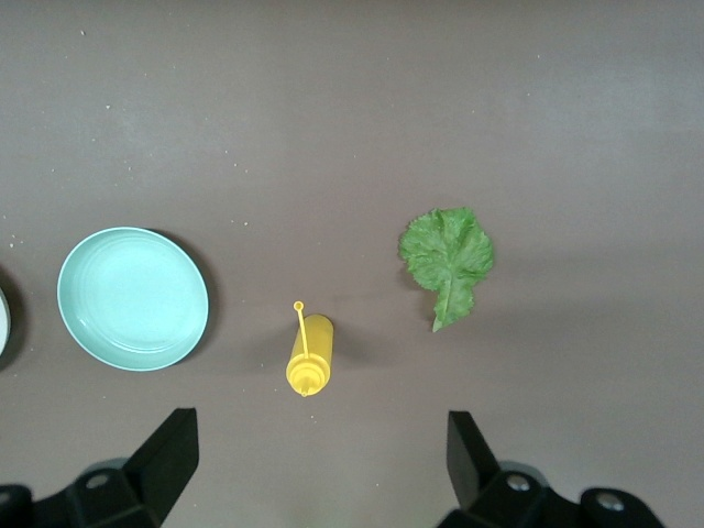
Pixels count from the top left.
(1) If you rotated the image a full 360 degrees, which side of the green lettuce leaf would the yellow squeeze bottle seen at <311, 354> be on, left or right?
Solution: left
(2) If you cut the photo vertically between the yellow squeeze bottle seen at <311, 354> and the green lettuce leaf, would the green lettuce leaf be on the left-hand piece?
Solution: no
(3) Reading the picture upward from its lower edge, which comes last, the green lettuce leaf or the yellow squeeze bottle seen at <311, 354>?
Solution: the green lettuce leaf
